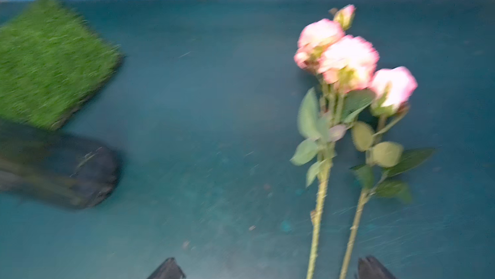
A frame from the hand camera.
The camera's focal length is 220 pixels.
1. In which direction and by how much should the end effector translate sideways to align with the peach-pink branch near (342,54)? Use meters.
right 0.101
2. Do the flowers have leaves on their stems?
Yes, they do.
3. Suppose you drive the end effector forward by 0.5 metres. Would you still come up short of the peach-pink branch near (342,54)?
Nope.
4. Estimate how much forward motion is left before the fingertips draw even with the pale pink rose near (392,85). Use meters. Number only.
0.233
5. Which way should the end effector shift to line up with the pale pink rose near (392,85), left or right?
right
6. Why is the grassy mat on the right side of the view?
It's actually on the left.
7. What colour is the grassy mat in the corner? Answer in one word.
Green
